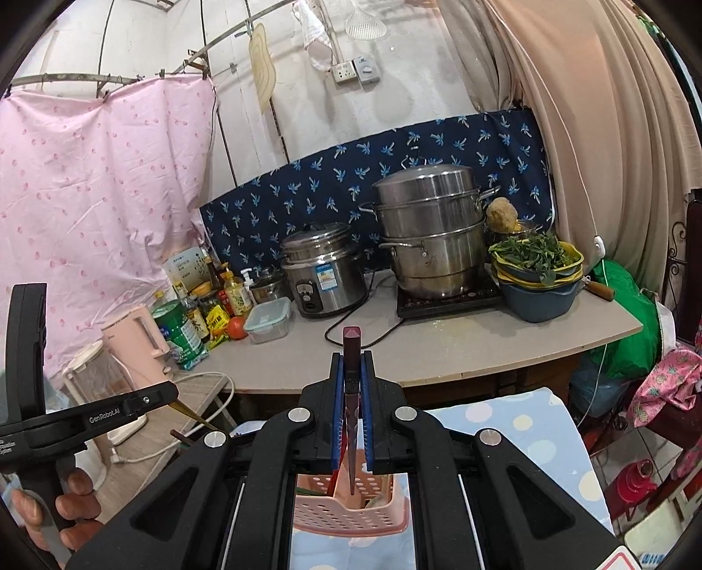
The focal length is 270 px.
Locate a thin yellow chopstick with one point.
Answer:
(191, 414)

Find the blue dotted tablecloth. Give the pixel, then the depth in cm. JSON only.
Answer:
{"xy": [526, 439], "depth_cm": 31.6}

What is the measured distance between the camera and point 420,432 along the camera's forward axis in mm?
68

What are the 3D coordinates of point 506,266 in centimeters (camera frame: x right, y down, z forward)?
(34.1, -6.3, 53.2)

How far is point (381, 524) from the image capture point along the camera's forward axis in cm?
24.2

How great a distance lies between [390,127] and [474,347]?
2.832 feet

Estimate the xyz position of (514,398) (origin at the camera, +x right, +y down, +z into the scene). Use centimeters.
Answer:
(29.1, 18.7, 40.1)

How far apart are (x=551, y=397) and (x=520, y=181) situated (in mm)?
702

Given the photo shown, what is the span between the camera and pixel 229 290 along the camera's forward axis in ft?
3.201

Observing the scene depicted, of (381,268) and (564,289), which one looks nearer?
(564,289)

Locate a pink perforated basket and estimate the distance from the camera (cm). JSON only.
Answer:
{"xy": [351, 512], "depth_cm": 22.2}

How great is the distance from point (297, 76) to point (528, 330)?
1233mm

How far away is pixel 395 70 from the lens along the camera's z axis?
801 mm

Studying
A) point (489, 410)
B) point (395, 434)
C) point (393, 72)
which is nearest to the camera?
point (395, 434)

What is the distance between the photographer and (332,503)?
213mm

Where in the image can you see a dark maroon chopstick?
(352, 346)

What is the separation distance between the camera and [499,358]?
1.550 ft

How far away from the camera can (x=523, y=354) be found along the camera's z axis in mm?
456

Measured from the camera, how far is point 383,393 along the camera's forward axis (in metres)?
0.091

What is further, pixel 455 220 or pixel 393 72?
pixel 393 72

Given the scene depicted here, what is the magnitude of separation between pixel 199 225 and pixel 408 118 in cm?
101.2
